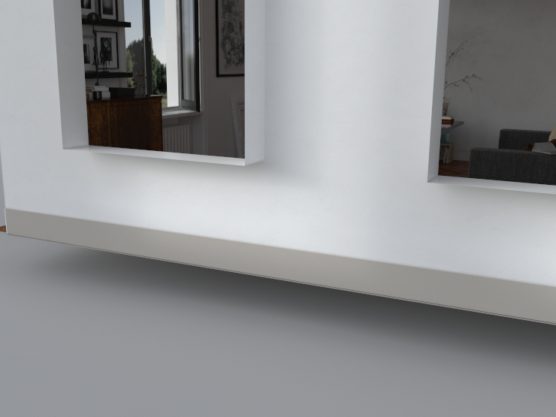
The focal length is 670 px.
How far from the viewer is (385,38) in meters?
4.33

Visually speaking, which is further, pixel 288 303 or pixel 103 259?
pixel 103 259

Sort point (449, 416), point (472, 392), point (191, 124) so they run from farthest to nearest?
point (191, 124) > point (472, 392) > point (449, 416)

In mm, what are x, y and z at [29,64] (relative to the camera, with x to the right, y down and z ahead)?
(-2091, -1208, 5693)

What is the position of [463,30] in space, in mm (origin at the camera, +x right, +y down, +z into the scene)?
(2971, -2855, 10653)

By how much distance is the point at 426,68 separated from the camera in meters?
4.26

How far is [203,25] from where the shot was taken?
8753 millimetres

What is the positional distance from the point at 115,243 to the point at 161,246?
18.4 inches

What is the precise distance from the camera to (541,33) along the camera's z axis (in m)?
10.2

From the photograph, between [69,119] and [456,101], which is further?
[456,101]

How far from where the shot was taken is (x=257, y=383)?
166 inches

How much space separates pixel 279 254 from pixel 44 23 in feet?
8.95

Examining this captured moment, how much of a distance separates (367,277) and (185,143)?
479 centimetres

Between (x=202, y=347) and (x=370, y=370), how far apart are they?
3.96ft

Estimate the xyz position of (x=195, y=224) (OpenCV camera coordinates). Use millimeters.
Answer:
(-648, 125, 5271)

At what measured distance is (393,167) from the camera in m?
4.48

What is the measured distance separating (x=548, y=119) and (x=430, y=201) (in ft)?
22.6

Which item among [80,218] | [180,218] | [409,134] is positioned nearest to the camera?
[409,134]

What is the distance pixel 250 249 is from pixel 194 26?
4.02m

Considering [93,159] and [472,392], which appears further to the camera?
[93,159]

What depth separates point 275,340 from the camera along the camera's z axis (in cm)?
487

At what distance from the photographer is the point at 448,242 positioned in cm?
441

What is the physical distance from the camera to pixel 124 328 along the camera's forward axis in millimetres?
5062
